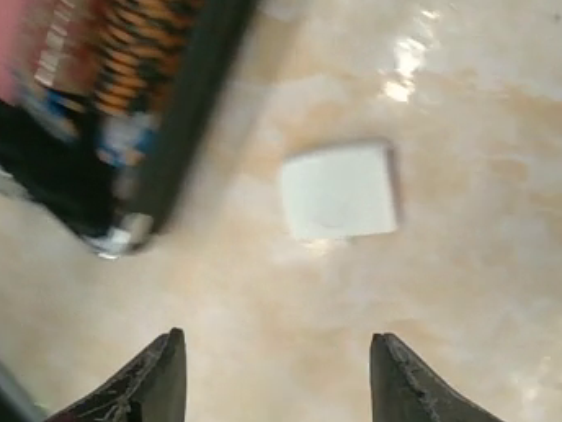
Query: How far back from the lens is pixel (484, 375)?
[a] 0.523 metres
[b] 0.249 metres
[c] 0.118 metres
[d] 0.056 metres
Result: b
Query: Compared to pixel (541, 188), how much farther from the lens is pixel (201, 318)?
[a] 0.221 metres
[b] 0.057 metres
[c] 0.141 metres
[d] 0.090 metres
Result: d
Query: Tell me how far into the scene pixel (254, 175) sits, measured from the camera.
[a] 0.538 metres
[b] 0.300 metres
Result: b
